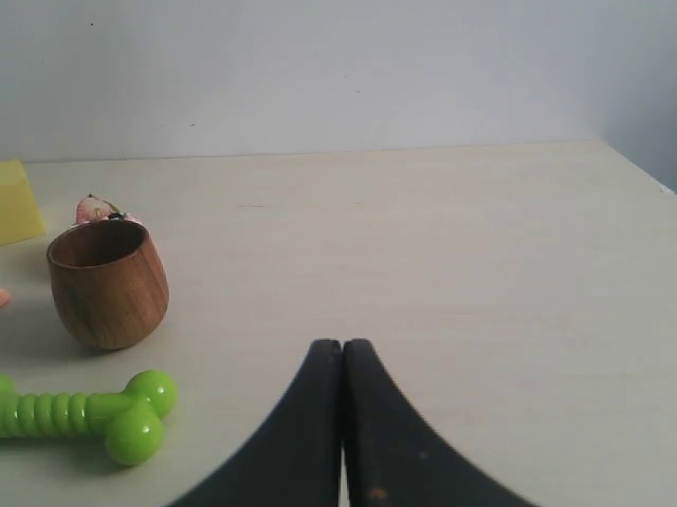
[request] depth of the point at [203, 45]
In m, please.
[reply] 0.625 m.
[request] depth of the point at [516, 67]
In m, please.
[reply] 0.651 m.
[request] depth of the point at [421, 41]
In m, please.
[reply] 0.629 m.
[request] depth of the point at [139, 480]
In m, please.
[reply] 0.286 m.
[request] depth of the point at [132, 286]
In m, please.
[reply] 0.357 m.
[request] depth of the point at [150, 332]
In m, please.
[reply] 0.383 m.
